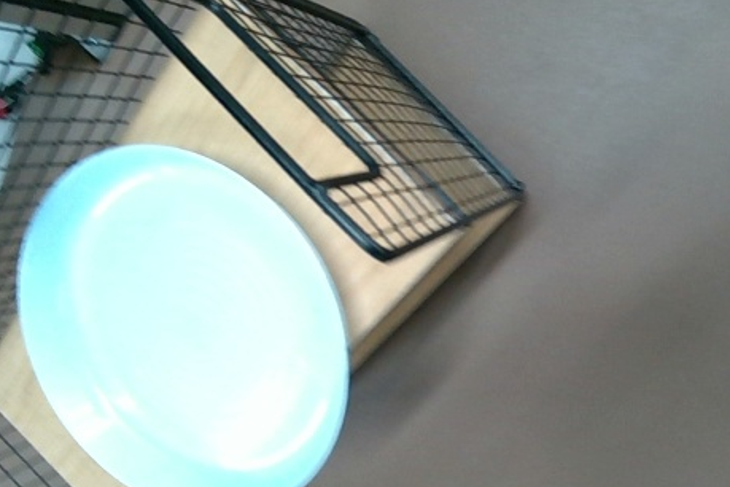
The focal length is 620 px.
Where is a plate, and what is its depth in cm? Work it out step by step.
Location: (183, 325)
Edges: (48, 194), (320, 467)
Apparent span = √((320 − 48)² + (467 − 194)²) = 385 px
Physical span ≈ 18.8 cm
Depth = focal length × physical span ÷ apparent span = 620 × 18.8 ÷ 385 = 30.3 cm
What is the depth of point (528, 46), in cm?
39.1
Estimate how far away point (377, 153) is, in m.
0.25
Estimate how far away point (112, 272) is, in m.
0.32
